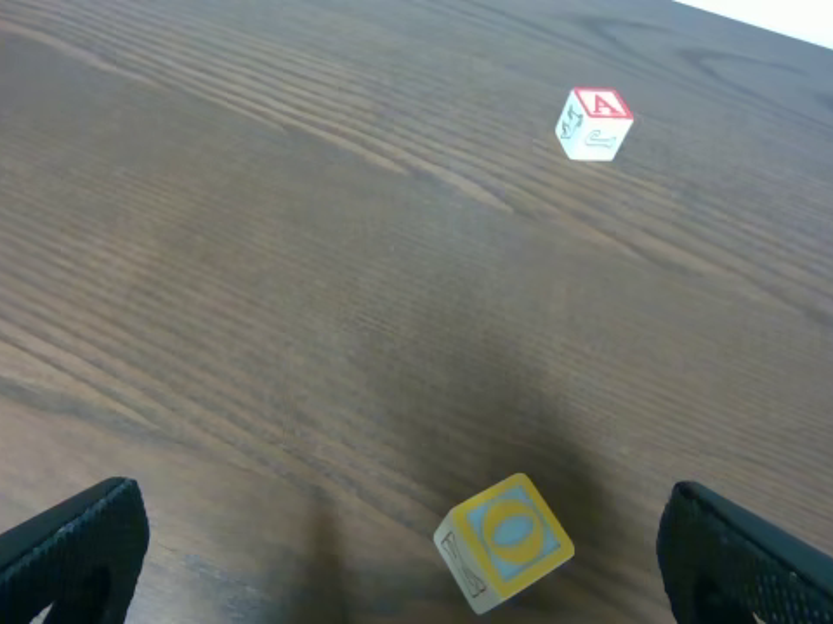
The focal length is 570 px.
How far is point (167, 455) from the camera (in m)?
0.203
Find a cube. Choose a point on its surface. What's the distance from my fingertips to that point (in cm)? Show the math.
Where the fingertips would meet: at (392, 512), depth ≈ 9.5 cm
Cube: at (504, 545), depth ≈ 17.0 cm
Forward = object depth - fingertip depth = 17.0 - 9.5 = 7.5 cm
Right of the fingertips ≈ 3.3 cm
Down from the fingertips ≈ 3.6 cm
Total distance = √(forward² + right² + down²) = √(7.5² + 3.3² + 3.6²) = 8.9 cm
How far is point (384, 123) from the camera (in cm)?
33.5
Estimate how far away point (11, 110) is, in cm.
29.8
